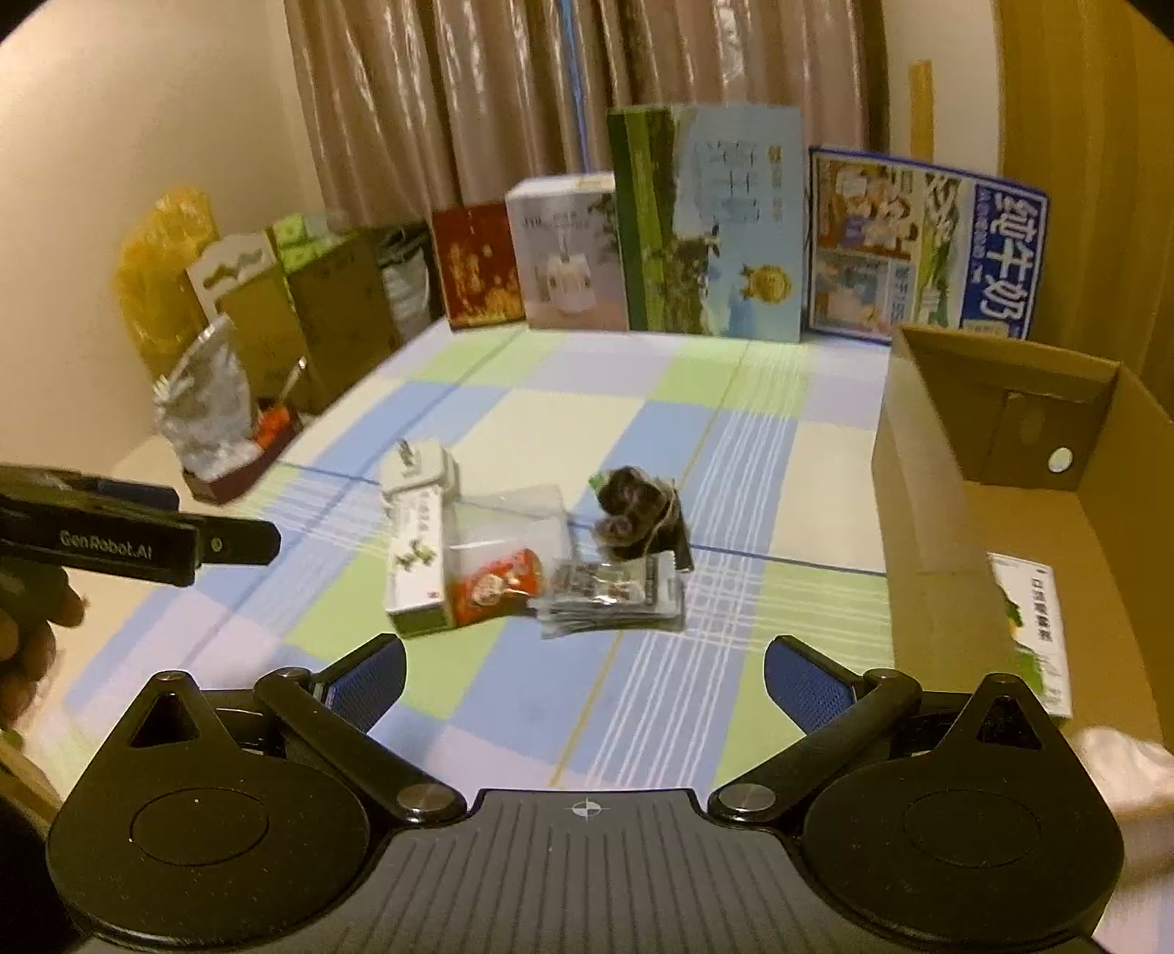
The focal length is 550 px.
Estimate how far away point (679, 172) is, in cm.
49.4
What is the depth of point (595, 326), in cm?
65.5
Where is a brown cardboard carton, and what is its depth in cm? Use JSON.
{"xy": [976, 415], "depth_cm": 34.0}
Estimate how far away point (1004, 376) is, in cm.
31.1
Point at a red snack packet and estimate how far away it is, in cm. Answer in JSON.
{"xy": [499, 588], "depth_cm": 34.1}
